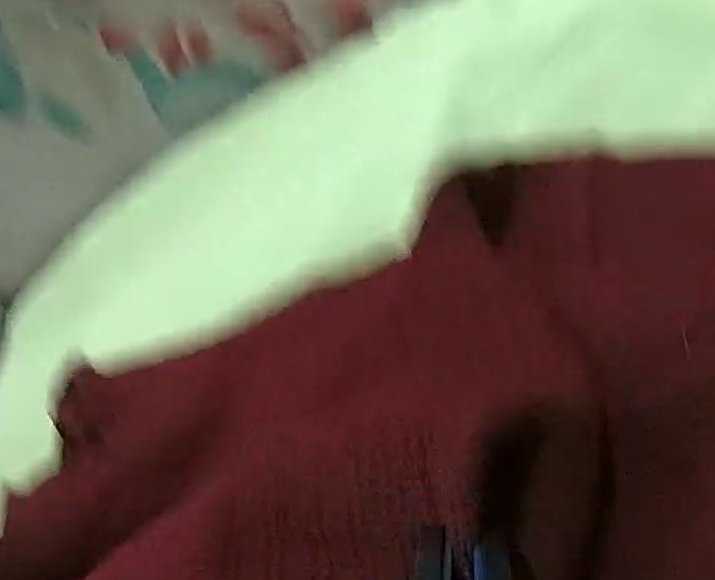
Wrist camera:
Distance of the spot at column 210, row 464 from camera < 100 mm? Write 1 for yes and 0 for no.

0

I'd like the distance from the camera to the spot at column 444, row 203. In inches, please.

8.4 in.

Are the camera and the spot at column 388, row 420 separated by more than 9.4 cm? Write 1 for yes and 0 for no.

1

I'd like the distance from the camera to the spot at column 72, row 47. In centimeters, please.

42.1 cm.

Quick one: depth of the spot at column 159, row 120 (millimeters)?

468 mm.

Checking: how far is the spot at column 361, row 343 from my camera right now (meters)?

0.192 m.

